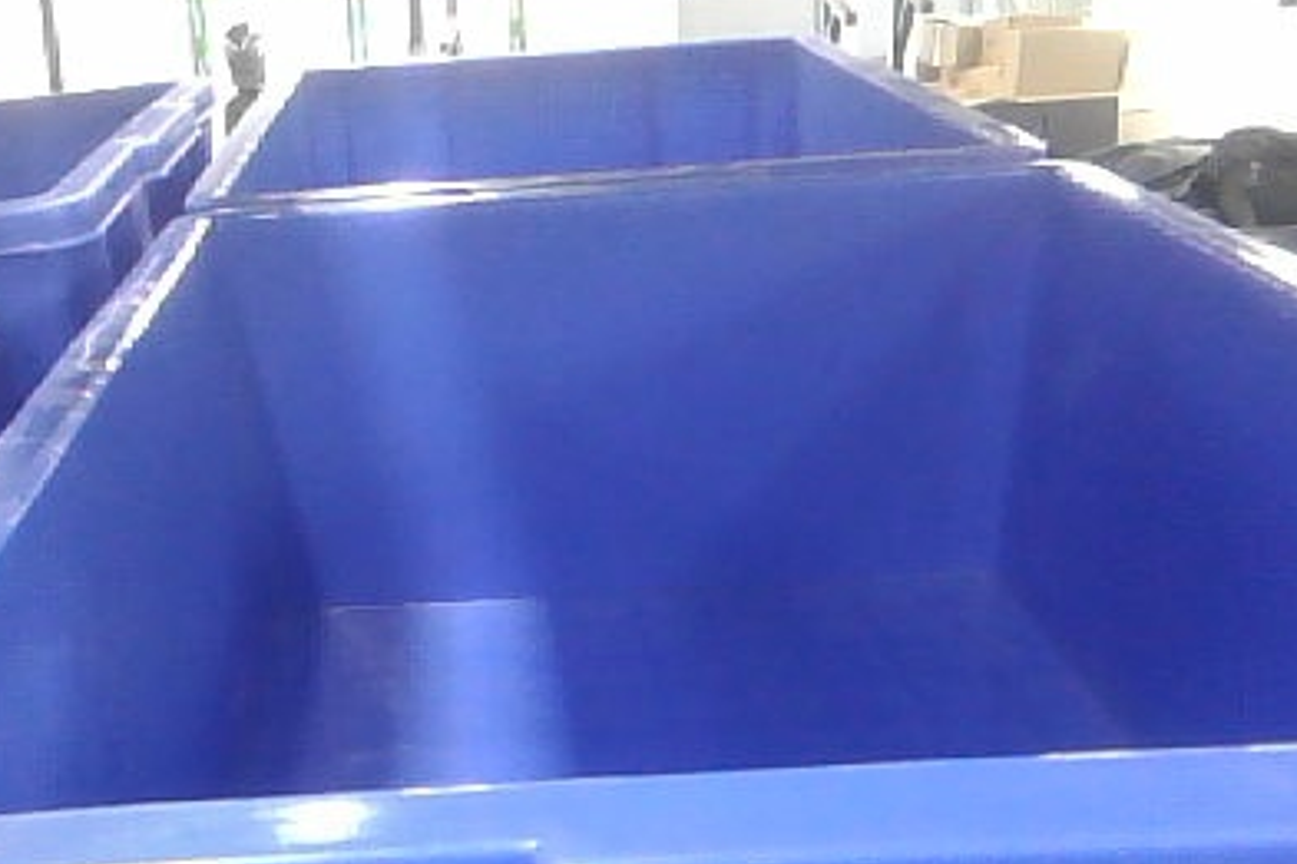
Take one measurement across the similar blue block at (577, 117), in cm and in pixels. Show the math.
Real size ≈ 34.3 cm
Endpoints: (226, 140), (939, 95)
Size in the image = √((939 − 226)² + (140 − 95)²) = 714 px
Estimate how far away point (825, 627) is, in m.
0.646
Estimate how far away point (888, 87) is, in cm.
82.2
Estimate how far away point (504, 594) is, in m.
0.689
